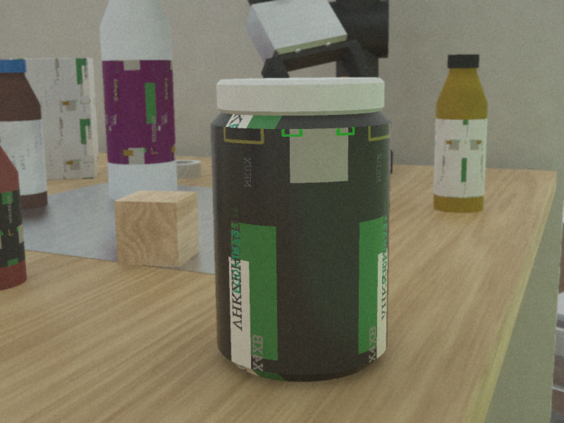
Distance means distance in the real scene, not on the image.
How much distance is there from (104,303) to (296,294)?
174 mm

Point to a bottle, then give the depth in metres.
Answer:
(460,138), 0.695 metres

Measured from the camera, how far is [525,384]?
109.2 cm

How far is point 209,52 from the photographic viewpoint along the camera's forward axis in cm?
119.6

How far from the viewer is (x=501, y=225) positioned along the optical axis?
2.128 ft

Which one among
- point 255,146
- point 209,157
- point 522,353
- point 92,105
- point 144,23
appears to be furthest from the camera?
point 209,157

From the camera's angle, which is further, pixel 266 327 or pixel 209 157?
pixel 209 157

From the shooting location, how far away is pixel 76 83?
37.00 inches

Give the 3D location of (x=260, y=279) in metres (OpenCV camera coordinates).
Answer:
(-0.009, 0.030, 0.318)

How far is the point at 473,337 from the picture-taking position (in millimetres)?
381

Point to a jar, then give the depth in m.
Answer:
(301,225), 0.309 m

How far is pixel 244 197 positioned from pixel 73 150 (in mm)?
694

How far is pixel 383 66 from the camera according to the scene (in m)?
1.088

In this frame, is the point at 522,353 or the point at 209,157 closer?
the point at 522,353

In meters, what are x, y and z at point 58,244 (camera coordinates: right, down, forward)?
(-0.183, 0.027, 0.596)

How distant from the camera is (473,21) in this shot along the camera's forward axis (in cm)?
102.7

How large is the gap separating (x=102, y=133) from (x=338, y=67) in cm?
54.1

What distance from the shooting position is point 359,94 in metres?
0.311

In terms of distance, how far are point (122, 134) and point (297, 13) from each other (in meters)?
0.227
